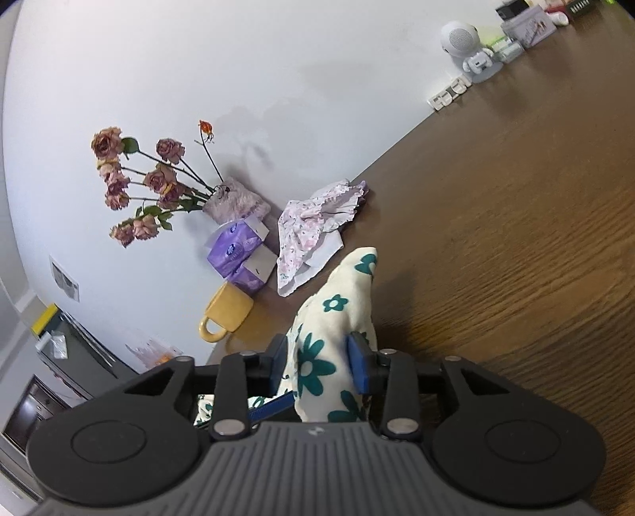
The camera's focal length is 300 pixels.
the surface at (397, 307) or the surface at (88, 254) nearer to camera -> The surface at (397, 307).
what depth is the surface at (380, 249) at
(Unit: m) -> 0.336 meters.
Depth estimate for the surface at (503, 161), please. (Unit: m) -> 0.237 meters.
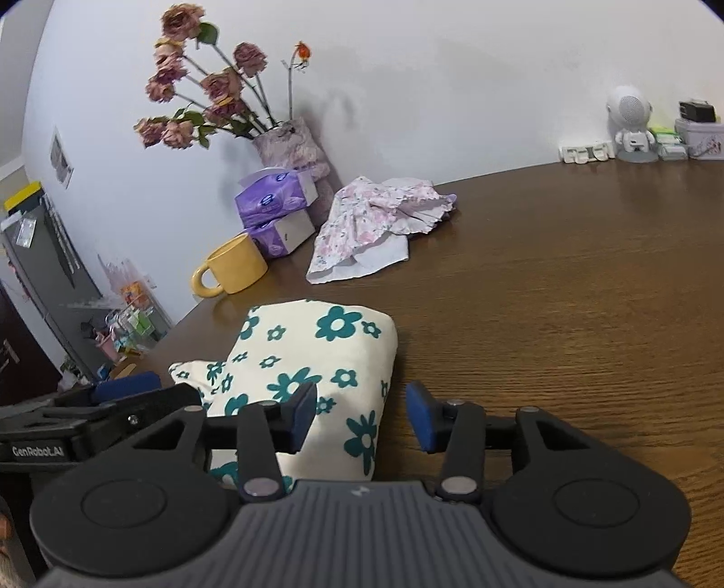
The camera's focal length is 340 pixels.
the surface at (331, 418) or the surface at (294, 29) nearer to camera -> The surface at (331, 418).
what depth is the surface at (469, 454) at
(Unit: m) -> 0.067 meters.
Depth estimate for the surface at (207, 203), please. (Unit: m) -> 1.008 meters.
